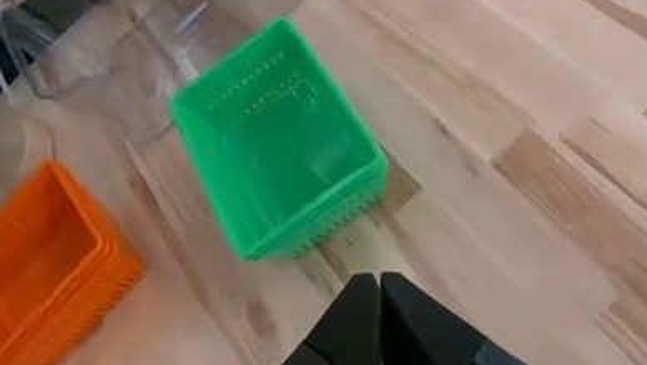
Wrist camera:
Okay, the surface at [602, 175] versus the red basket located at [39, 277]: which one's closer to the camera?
surface at [602, 175]
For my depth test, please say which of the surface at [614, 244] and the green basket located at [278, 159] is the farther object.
green basket located at [278, 159]
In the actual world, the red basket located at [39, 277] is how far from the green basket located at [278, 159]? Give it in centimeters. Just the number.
24.3
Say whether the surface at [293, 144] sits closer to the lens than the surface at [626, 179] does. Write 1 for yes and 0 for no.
0
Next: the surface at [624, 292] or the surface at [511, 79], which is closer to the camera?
surface at [624, 292]
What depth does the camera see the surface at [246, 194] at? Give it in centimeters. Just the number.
41.3
